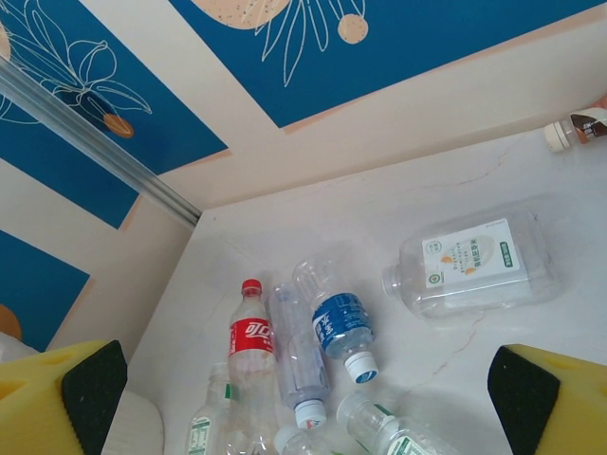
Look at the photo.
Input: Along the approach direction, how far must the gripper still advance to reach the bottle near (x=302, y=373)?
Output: Close to 8.9 in.
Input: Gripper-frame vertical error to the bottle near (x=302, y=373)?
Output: Go 10.2 in down.
